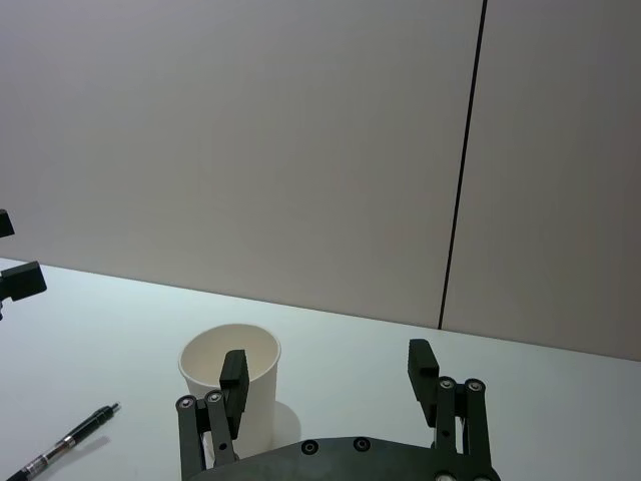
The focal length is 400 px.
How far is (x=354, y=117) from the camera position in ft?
1.587

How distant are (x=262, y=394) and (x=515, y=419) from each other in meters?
0.281

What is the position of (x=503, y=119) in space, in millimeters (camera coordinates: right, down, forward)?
(203, -134, 432)

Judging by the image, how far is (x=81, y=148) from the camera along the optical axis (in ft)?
2.095

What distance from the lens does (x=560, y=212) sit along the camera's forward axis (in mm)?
452

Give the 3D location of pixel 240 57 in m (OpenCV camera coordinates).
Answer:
(-0.099, -0.233, 0.499)

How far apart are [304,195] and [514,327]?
0.335 m

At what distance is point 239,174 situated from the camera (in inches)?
22.43

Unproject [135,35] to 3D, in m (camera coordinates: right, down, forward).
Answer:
(-0.247, -0.278, 0.528)

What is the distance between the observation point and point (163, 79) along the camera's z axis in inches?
21.49

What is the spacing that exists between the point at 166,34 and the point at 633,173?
579 millimetres

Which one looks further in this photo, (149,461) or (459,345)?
(459,345)

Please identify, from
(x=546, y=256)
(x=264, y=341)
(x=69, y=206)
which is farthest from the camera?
(x=69, y=206)

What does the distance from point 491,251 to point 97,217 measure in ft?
2.111

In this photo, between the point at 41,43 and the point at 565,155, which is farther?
the point at 41,43

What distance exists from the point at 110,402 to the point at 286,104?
41.9 cm

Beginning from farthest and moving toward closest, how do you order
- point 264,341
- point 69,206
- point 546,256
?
point 69,206 > point 546,256 > point 264,341

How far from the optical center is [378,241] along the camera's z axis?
54.1 cm

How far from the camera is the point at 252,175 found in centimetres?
56.4

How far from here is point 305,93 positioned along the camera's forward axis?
49.1cm

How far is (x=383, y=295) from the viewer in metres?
0.573

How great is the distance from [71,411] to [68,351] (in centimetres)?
11.2

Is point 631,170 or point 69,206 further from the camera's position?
point 69,206
